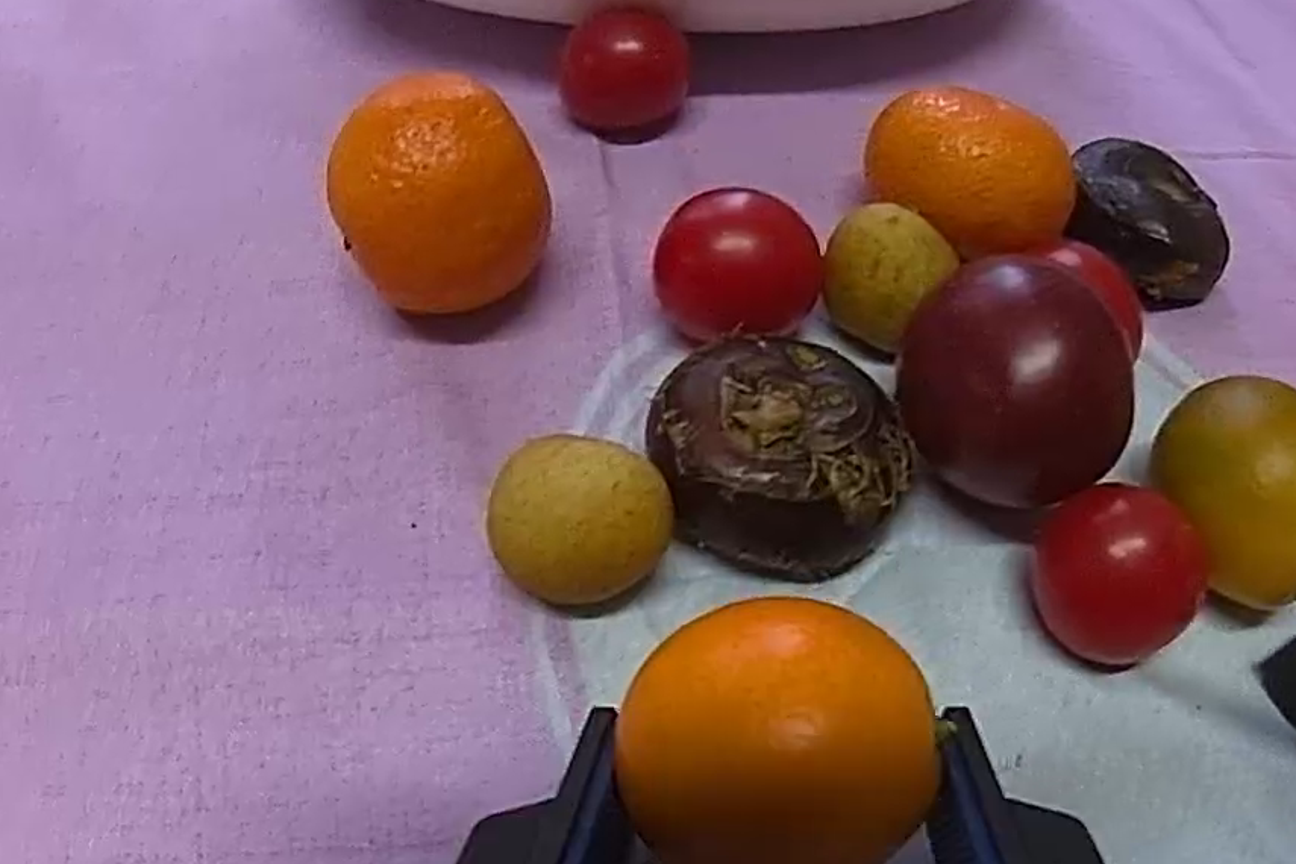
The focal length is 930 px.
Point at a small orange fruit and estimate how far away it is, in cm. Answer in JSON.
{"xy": [776, 757], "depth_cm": 9.6}
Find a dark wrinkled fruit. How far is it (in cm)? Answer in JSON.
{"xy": [785, 457], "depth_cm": 13.9}
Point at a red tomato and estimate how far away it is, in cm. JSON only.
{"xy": [1122, 566], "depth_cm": 13.3}
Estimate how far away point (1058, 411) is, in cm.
13.5
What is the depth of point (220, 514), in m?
0.140
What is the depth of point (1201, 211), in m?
0.192
